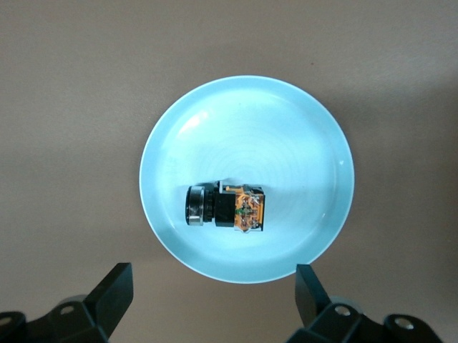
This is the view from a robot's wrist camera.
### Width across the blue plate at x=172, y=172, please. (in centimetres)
Approximately 18.7 centimetres.

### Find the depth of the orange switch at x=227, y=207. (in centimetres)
It's 23.2 centimetres away.

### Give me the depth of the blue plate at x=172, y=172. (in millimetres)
Roughly 256 millimetres from the viewpoint.

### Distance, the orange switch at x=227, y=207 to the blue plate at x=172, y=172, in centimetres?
approx 6.4 centimetres

